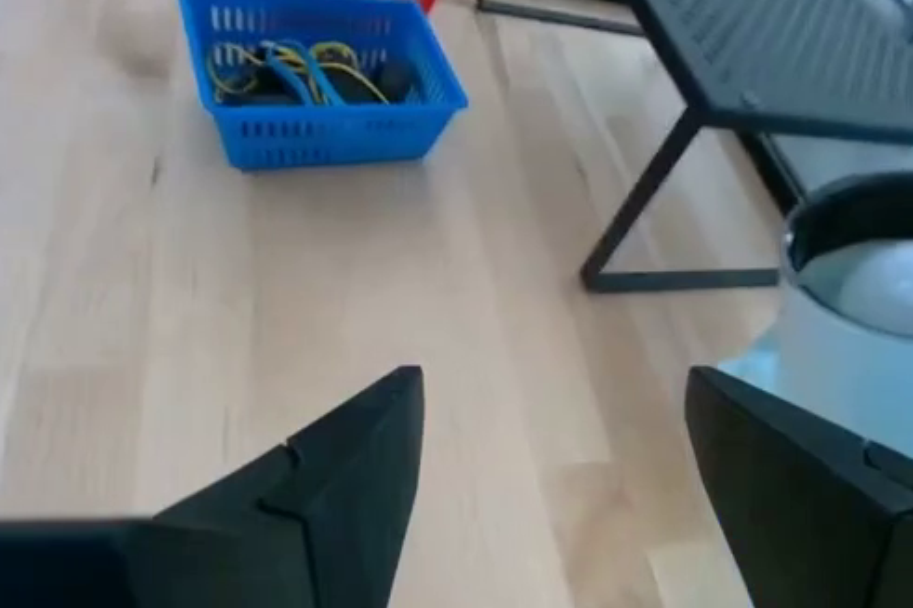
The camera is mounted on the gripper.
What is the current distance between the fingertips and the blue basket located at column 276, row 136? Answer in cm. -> ~29.7 centimeters
